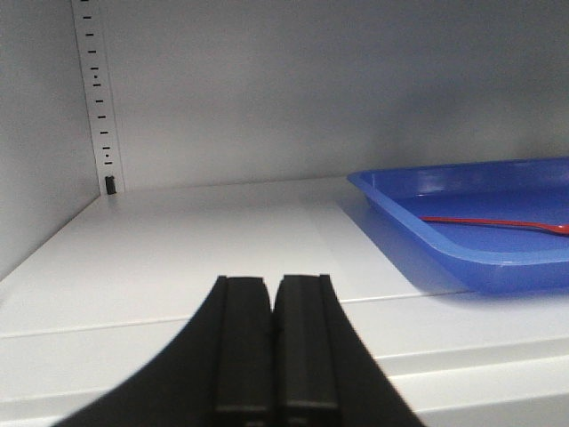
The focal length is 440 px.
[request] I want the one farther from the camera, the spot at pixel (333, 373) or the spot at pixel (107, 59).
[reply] spot at pixel (107, 59)
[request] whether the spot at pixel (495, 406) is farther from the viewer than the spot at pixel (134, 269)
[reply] no
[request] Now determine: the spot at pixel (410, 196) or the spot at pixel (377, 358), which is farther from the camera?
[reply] spot at pixel (410, 196)
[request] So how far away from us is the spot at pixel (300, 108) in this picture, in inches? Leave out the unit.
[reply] 23.3
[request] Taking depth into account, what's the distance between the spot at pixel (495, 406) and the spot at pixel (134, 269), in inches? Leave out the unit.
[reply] 9.6
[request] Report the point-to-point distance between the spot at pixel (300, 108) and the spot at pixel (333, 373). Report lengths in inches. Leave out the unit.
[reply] 21.1
